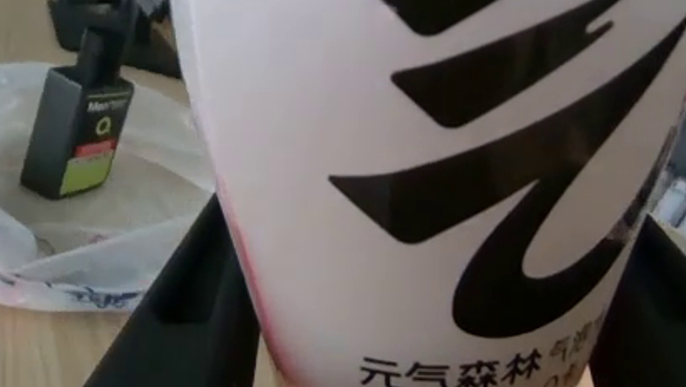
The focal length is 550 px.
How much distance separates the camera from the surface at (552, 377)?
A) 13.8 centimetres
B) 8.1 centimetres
B) 8.1 centimetres
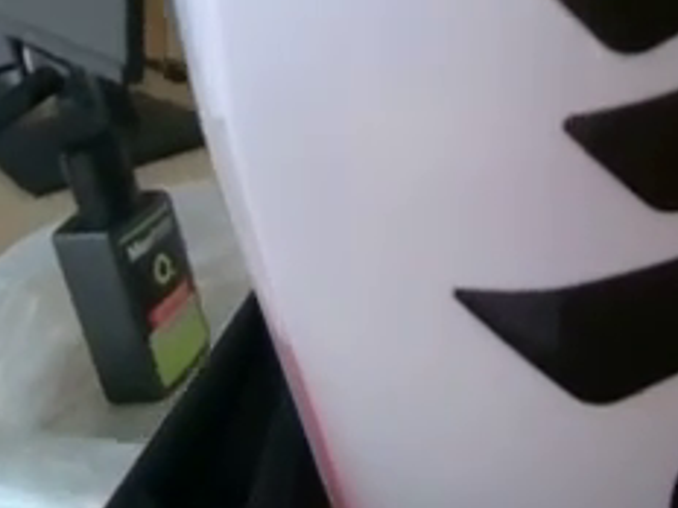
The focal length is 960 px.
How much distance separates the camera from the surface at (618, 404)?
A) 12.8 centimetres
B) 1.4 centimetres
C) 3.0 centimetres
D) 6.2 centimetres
D) 6.2 centimetres
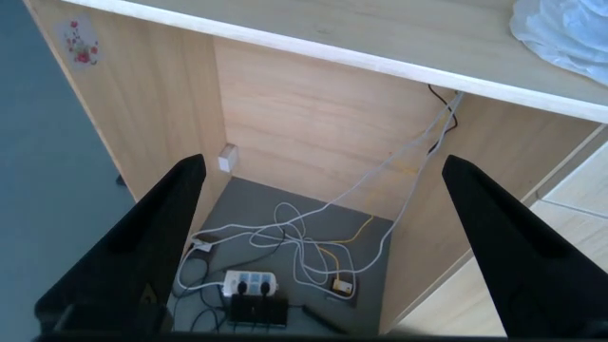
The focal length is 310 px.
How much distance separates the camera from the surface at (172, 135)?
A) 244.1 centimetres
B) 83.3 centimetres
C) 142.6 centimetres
B) 83.3 centimetres
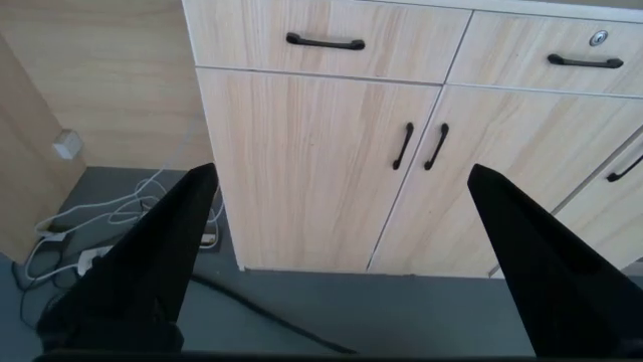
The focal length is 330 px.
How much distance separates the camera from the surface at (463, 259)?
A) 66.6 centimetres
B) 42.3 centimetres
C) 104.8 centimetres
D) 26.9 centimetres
C) 104.8 centimetres
